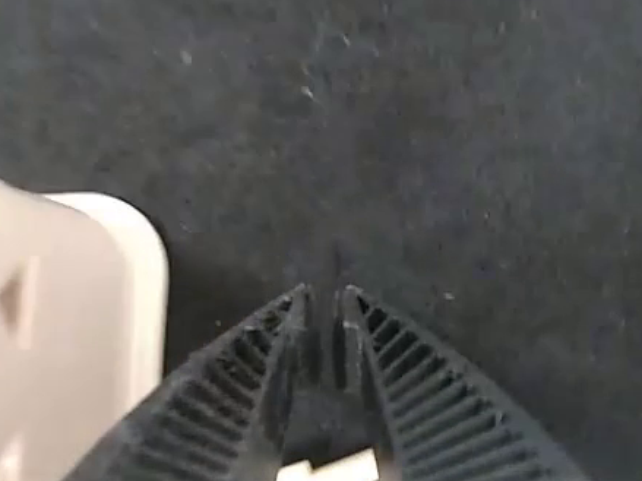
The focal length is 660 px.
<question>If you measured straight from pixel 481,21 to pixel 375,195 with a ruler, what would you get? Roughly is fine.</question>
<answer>around 5 centimeters</answer>
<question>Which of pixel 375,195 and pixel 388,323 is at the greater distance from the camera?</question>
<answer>pixel 375,195</answer>
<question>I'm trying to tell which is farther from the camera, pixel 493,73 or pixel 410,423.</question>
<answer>pixel 493,73</answer>
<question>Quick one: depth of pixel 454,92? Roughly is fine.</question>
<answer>around 14 centimeters</answer>
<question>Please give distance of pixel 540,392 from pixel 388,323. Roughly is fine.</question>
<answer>around 4 centimeters</answer>
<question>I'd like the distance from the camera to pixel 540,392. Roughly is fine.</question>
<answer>around 13 centimeters</answer>
